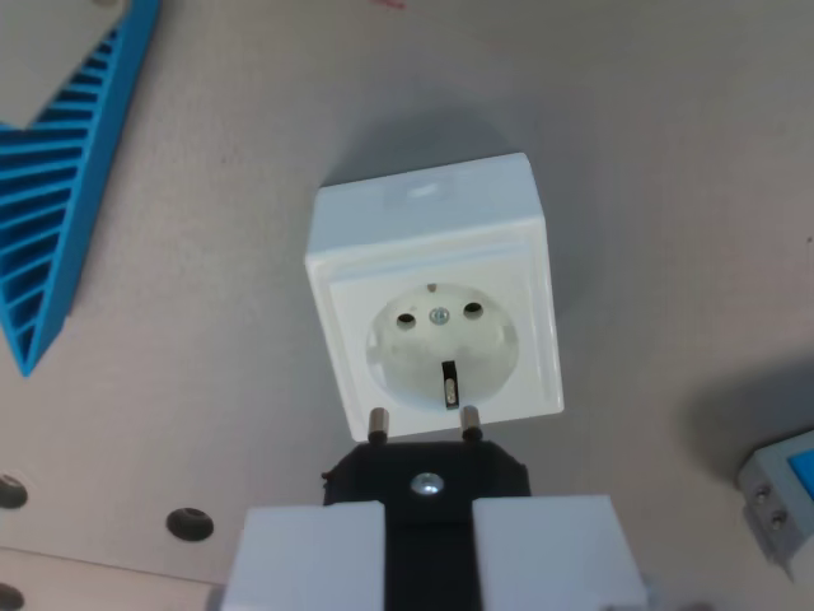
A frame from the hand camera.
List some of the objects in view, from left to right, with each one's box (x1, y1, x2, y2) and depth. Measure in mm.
- blue plastic basket: [0, 0, 159, 376]; 202 mm
- white power socket: [307, 154, 563, 440]; 198 mm

